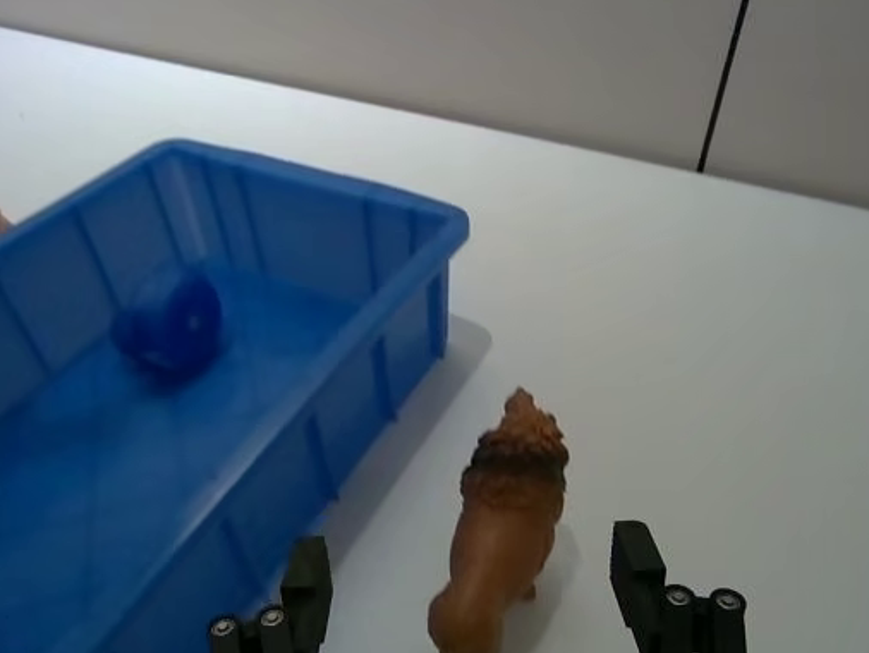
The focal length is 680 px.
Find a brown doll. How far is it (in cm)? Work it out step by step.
Pixel: (512, 480)
Opposite edges: (455, 532), (547, 554)
Apparent size = √((547 − 455)² + (554 − 532)²) = 95 px
True size ≈ 3.0 cm
Depth = focal length × true size / apparent size = 680 × 3.0 / 95 = 21.5 cm
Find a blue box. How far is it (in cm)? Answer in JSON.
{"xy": [97, 507], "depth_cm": 27.2}
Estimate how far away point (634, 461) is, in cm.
29.0
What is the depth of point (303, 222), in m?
0.34
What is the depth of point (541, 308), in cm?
36.5
